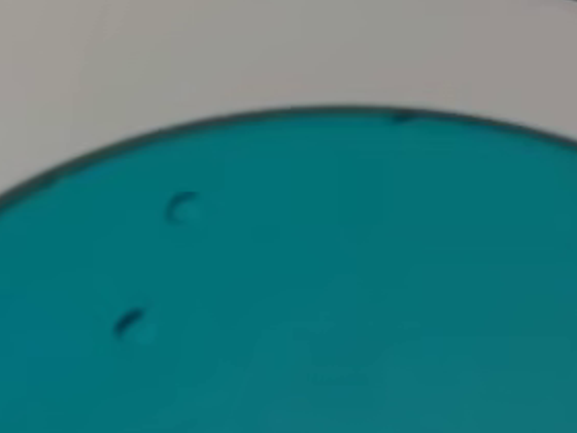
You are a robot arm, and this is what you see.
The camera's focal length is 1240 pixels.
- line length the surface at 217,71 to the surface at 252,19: 2.1 cm.
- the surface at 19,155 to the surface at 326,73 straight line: 7.0 cm.
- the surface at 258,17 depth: 29.5 cm.
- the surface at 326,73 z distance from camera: 27.9 cm.
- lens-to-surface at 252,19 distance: 29.4 cm.
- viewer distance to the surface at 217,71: 28.0 cm.
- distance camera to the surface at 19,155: 26.2 cm.
